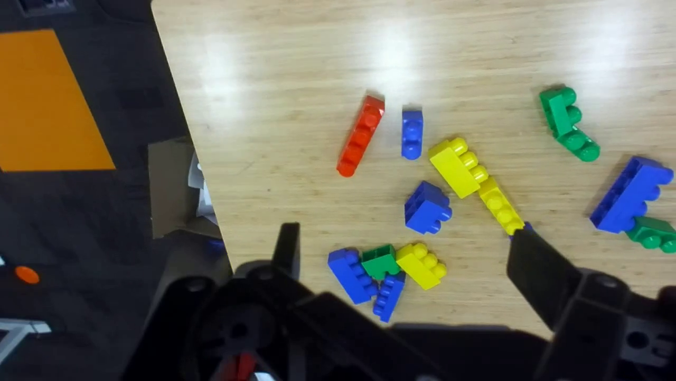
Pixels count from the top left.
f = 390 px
### Between the surface at (486, 69) and the surface at (206, 253), which is further from where the shot was taken?
The surface at (206, 253).

### Depth-wise, the surface at (536, 117) or the surface at (176, 256): which comes first?
The surface at (536, 117).

### Who is nearer to the camera, the yellow block at (500, 205) or the surface at (76, 348)?
The yellow block at (500, 205).

### What's the spatial distance between the surface at (206, 253) and the yellow block at (500, 205) (inches)?
48.2 in.

### From the camera's point of view, which is nearer: the surface at (275, 161) or the surface at (508, 349)?
The surface at (508, 349).

### How far would I have to move to get from the surface at (486, 69) to the surface at (176, 256) in a straight line (inches)?
53.5 in.

